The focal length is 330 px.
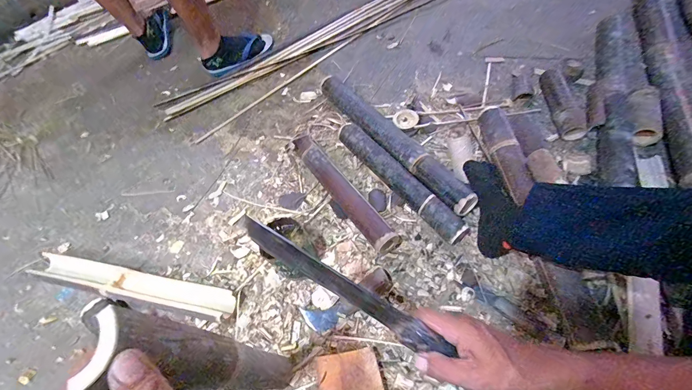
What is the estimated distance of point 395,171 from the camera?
815mm

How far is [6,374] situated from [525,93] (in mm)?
1426

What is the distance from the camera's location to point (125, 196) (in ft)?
2.99

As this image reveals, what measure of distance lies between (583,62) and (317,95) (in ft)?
2.60

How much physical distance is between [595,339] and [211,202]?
2.917 feet

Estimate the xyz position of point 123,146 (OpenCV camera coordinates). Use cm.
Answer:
(-68.4, -14.8, 101.5)

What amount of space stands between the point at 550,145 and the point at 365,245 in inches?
22.29

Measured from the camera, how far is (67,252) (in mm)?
818

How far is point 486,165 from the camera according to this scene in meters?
0.80

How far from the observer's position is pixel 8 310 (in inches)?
29.99

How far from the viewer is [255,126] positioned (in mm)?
1022

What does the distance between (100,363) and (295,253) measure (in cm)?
19.2

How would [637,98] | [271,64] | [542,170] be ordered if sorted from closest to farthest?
[542,170], [637,98], [271,64]

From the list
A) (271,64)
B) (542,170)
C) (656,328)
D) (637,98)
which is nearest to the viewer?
(656,328)

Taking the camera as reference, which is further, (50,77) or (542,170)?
(50,77)

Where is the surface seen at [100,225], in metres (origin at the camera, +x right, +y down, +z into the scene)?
(-0.644, 0.080, 0.868)

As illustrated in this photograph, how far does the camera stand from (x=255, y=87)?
112.1 cm

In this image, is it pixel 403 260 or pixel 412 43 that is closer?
pixel 403 260

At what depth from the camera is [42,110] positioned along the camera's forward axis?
1.13 meters

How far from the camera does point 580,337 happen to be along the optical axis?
1.972 ft

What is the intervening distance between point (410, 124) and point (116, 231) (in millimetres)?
835

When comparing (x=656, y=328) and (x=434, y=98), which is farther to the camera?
(x=434, y=98)

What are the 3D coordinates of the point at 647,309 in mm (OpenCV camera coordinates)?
(575, 218, 630)
